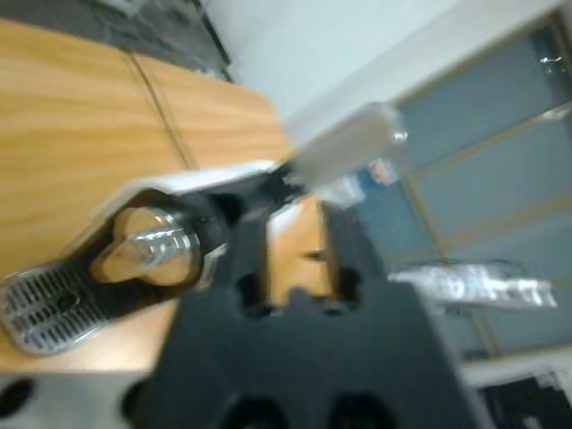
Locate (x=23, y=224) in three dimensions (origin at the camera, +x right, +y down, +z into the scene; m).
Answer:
(-0.279, -0.007, 0.270)

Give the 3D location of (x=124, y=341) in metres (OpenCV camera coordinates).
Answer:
(-0.197, 0.129, 0.310)

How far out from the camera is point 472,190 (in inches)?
73.90

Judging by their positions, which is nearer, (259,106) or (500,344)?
(259,106)

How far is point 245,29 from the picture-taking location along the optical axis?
2.090 metres

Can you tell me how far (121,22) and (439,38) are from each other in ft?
6.193

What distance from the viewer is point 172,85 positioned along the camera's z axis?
550 millimetres

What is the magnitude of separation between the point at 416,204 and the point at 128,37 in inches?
85.62

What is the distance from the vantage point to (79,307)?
268 millimetres

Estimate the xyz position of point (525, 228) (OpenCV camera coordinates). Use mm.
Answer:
(1614, -23, 1819)

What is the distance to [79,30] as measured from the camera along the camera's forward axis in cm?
124.6

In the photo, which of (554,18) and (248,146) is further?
(554,18)

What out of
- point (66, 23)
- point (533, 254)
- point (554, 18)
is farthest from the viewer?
point (533, 254)

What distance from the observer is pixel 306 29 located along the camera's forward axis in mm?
1911

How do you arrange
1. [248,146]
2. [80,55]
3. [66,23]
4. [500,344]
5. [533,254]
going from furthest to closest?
[500,344]
[533,254]
[66,23]
[248,146]
[80,55]

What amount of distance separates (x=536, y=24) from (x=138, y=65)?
7.296 feet

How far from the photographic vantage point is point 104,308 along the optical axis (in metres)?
0.281

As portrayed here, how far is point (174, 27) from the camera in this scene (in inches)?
70.42

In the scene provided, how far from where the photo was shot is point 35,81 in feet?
1.063

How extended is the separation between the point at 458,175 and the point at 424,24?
0.988m

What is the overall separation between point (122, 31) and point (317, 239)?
1.690 metres

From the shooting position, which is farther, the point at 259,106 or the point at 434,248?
the point at 434,248

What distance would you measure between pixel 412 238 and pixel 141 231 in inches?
86.00
